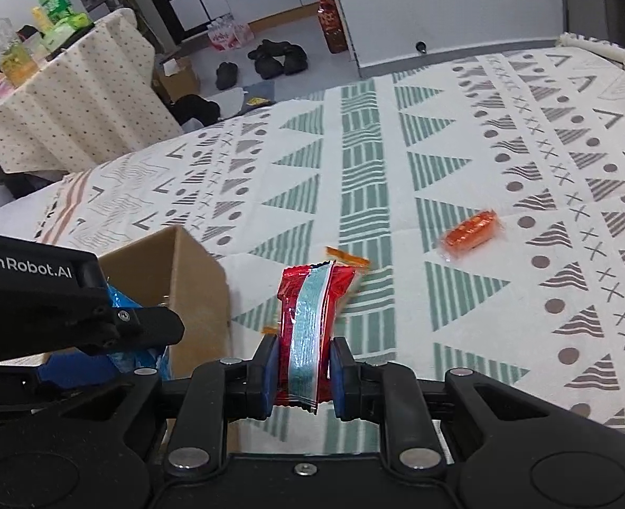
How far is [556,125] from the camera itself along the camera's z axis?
0.386 metres

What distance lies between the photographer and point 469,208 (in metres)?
0.360

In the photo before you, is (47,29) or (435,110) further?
(47,29)

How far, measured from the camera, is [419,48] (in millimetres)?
1346

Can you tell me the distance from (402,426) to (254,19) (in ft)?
9.268

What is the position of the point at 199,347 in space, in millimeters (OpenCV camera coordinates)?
(-79, 66, 265)

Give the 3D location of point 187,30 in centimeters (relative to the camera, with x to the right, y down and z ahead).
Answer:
(-105.1, -189.7, 284.3)

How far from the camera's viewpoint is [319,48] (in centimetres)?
183.1

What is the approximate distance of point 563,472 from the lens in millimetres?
46

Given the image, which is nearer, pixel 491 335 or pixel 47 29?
pixel 491 335

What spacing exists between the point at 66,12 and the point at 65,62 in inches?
9.46

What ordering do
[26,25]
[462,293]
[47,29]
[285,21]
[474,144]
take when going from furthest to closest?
[285,21], [26,25], [47,29], [474,144], [462,293]

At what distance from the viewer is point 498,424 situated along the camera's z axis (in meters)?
0.063

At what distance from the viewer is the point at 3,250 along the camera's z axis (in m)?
0.077

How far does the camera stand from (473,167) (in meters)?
0.389

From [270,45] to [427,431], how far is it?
2113 mm

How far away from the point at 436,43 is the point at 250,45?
1.302m

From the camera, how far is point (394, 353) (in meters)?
0.293

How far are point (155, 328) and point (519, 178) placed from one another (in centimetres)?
36.0

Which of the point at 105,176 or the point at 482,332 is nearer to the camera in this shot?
the point at 482,332

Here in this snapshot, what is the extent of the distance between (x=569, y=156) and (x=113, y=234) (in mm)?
620

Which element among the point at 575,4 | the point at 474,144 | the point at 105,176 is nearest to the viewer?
the point at 474,144

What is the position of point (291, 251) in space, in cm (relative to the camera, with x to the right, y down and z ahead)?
(-2.1, -0.4, 40.0)
